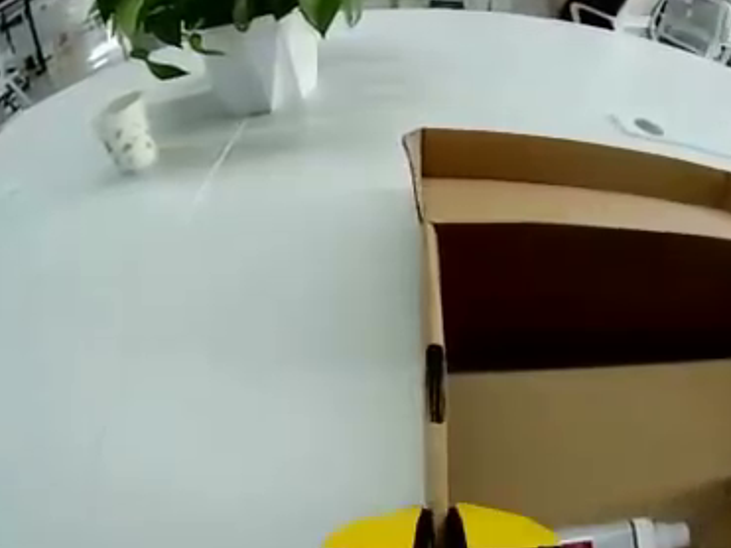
depth from camera for the point at (182, 66)
A) 155.4 cm B) 328.4 cm C) 73.5 cm D) 694.0 cm
C
For this photo, is the point at (296, 324) or the point at (493, 322) closer to the camera?
A) the point at (493, 322) B) the point at (296, 324)
A
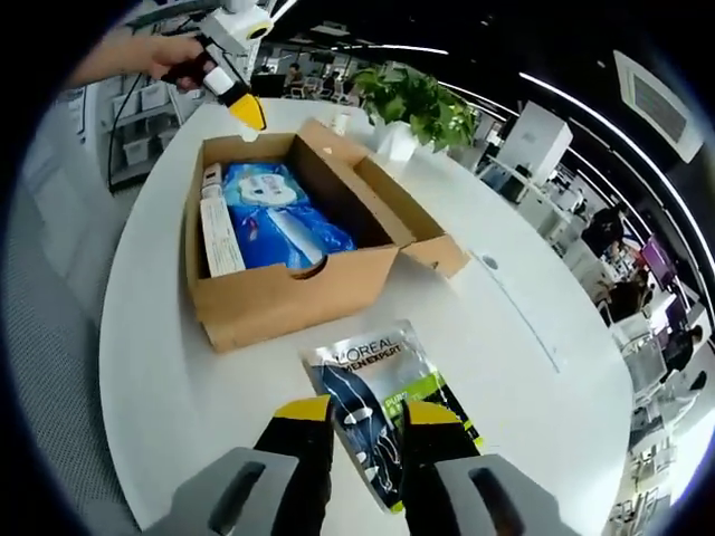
depth from camera for the point at (543, 210)
A) 87.6 cm B) 223.8 cm C) 140.0 cm D) 357.6 cm
B
For this photo, is the point at (406, 302) or the point at (317, 91) closer to the camera?
A) the point at (317, 91) B) the point at (406, 302)
B
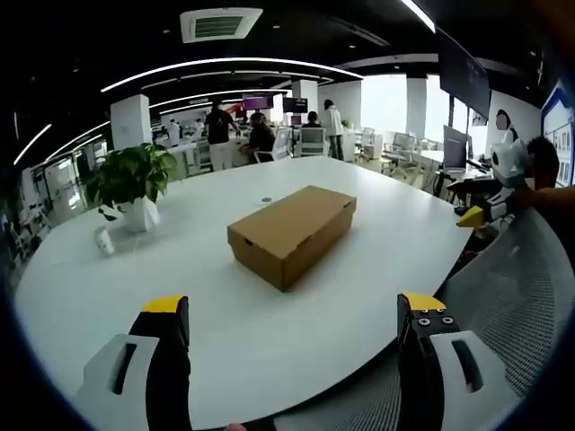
depth from camera for the point at (234, 224)
A) 37.9 cm B) 58.5 cm
A
For this photo, is the point at (250, 90) or the point at (323, 237) closer to the camera?
A) the point at (323, 237) B) the point at (250, 90)
A
